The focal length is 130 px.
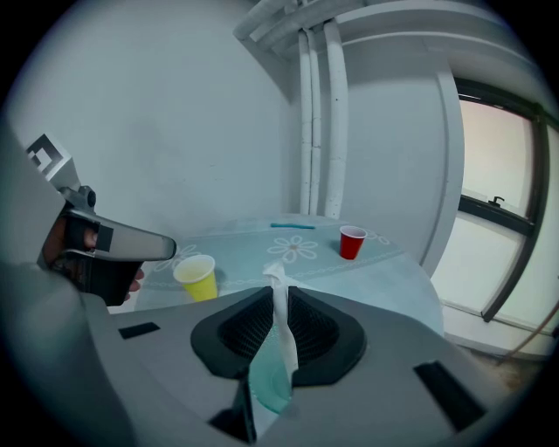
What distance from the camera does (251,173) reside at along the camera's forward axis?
2.672 ft

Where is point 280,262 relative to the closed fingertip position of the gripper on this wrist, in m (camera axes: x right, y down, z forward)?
(0.008, 0.051, 0.229)

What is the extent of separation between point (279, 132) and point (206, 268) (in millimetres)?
1012

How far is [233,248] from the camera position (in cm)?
40.0

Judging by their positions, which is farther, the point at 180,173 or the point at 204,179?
the point at 204,179

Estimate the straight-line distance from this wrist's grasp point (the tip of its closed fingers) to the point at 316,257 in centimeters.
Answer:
26.9

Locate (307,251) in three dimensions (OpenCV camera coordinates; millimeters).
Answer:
(81, 87, 379)

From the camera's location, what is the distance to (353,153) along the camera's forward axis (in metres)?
0.667

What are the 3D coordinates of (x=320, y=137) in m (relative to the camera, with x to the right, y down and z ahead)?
(0.217, -0.455, 0.621)

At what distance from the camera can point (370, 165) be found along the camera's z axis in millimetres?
626

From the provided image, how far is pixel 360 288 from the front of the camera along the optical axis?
0.237 m

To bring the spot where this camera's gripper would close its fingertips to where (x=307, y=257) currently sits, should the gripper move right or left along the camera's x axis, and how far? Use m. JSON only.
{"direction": "right", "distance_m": 0.082}

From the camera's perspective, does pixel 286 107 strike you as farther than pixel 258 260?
Yes

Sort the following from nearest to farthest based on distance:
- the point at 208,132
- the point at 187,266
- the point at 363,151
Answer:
the point at 187,266 < the point at 208,132 < the point at 363,151

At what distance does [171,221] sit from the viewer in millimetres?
545

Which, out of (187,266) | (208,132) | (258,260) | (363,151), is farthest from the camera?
(363,151)

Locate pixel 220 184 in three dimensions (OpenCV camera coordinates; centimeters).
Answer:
(-33.5, -21.2, 69.0)

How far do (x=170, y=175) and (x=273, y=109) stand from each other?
80.7 centimetres

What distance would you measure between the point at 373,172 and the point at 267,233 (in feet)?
2.190

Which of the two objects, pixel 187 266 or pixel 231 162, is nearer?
pixel 187 266

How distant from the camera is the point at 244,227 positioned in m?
0.558

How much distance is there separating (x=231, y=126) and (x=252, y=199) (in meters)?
0.471

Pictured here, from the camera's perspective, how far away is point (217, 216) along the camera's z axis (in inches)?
28.35

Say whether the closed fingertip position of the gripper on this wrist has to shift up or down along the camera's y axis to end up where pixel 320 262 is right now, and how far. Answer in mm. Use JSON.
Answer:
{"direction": "down", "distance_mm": 52}

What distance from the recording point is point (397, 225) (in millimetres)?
603

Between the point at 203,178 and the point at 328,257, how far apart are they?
68.3 centimetres

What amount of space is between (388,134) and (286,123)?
2.347 feet
